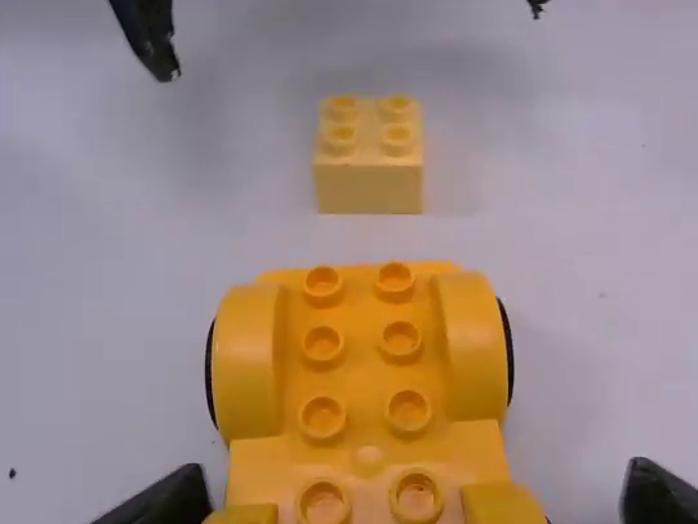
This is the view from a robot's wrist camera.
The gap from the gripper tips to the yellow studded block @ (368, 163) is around 3.6 inches.
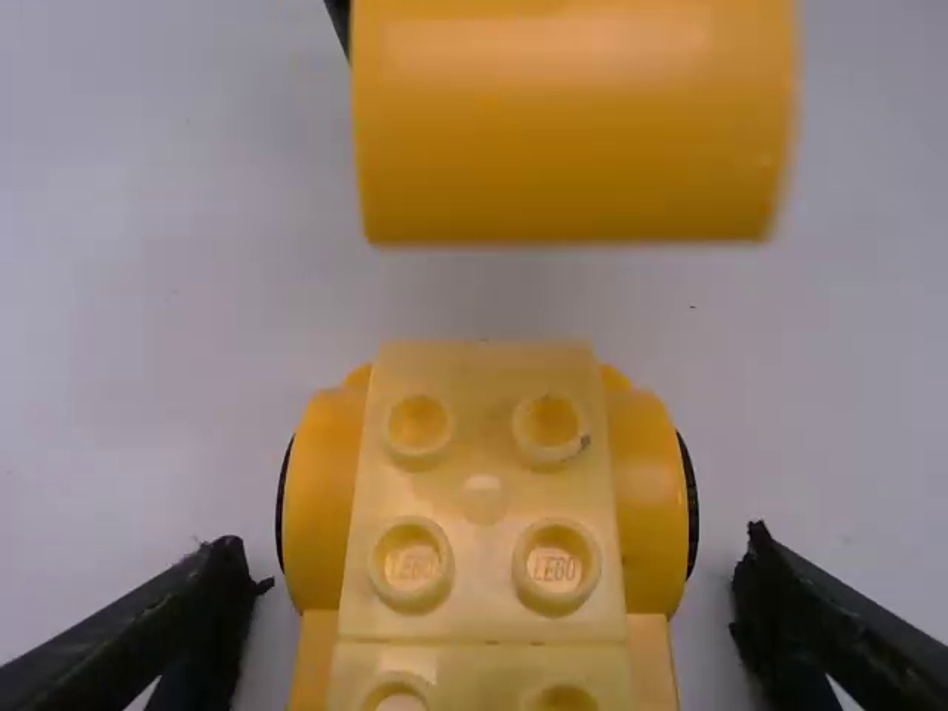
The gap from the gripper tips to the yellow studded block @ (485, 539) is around 1.1 inches.
